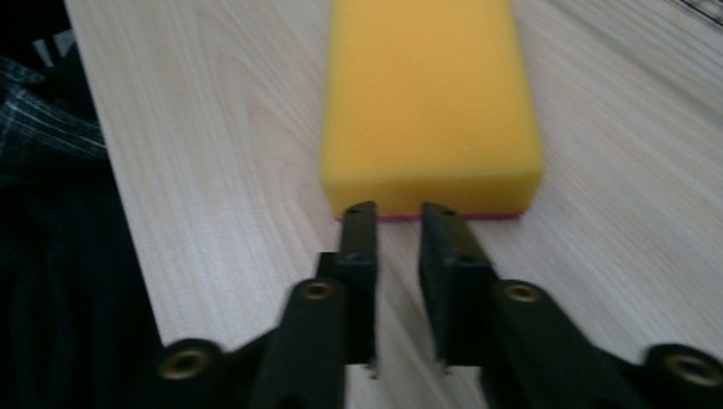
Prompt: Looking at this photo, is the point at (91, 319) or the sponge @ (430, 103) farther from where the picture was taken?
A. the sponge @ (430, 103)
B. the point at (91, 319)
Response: B

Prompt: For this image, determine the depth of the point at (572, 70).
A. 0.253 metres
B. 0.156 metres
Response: B

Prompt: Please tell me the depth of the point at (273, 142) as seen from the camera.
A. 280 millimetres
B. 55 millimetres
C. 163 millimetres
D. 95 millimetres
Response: C

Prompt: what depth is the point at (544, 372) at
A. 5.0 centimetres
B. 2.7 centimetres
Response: A

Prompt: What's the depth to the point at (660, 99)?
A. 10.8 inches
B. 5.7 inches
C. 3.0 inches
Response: B

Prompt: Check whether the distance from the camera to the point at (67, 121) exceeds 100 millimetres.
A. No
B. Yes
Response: B

